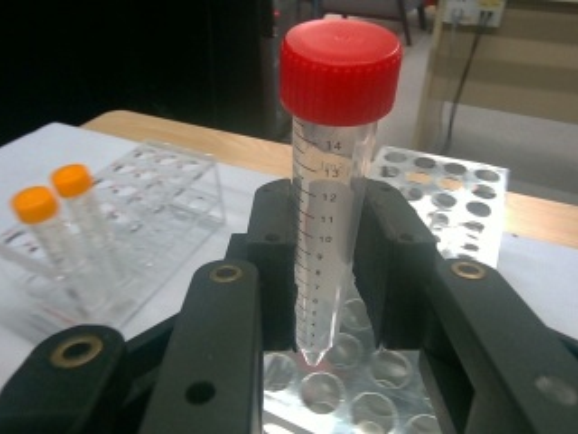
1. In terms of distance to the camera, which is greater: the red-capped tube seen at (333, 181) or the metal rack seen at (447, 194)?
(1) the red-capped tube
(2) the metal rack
2
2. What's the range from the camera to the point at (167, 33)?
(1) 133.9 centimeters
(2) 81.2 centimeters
1
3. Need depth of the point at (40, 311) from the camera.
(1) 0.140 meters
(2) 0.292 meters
2
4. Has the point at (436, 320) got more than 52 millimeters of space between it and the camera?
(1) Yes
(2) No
1
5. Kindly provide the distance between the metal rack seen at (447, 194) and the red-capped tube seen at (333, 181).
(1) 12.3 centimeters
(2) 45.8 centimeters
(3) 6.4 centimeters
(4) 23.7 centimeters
4
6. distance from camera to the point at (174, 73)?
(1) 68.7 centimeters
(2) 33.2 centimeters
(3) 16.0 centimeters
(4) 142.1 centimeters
4
